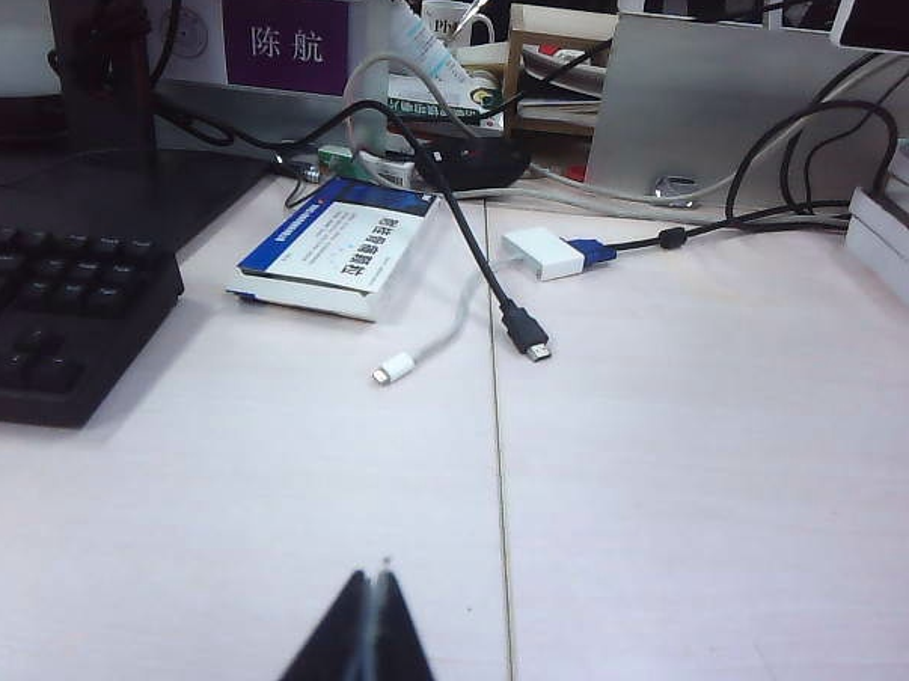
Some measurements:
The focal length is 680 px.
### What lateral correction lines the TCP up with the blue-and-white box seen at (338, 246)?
6.5cm left

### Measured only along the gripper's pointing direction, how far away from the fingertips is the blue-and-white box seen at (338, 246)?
37.4cm

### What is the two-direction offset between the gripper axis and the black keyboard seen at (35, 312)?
20.6cm left; 9.2cm down

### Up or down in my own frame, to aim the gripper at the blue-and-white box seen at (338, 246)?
down

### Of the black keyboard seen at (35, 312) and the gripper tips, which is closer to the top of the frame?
the black keyboard seen at (35, 312)

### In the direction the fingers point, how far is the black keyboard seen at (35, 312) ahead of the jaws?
25.3cm

